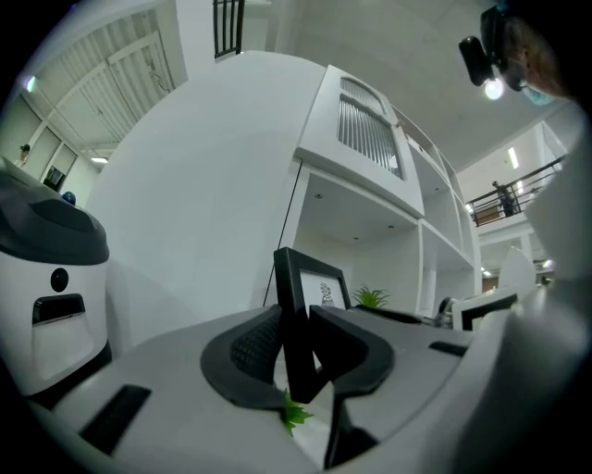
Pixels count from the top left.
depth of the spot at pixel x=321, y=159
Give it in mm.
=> around 188 mm
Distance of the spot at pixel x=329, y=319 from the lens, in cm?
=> around 8 cm
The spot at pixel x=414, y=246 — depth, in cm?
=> around 24 cm
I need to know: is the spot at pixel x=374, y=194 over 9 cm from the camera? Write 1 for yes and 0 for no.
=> 1
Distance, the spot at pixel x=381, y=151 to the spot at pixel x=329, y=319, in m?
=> around 0.34 m
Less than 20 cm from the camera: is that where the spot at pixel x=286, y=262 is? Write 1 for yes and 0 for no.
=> 1
